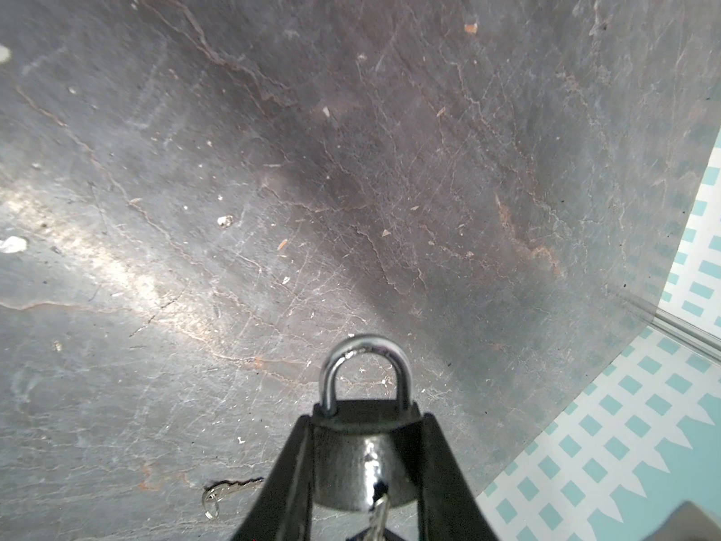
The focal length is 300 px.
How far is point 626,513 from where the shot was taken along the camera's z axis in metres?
0.55

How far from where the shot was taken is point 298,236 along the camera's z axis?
0.17 m

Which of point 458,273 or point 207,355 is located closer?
point 207,355

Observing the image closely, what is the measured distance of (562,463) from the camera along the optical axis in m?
0.62

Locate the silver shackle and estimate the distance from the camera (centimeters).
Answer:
(363, 348), 8.4 centimeters

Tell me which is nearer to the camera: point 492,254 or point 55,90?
point 55,90

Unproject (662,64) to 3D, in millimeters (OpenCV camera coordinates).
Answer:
(257, -164, 249)

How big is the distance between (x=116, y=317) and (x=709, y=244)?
0.79 m

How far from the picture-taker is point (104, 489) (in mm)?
182

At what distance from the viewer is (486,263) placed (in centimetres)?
26.1

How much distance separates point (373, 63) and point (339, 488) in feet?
0.51

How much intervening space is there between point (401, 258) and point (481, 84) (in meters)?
0.11

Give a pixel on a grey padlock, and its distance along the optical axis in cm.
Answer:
[358,463], 7.8 cm

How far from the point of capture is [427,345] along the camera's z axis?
27.6 cm

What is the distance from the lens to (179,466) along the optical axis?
20.2 cm

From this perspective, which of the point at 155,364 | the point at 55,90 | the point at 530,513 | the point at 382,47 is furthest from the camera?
the point at 530,513

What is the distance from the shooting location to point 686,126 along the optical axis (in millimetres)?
319

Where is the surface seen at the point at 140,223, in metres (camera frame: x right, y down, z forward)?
(-0.093, -0.019, 0.128)

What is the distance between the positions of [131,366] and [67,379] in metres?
0.02
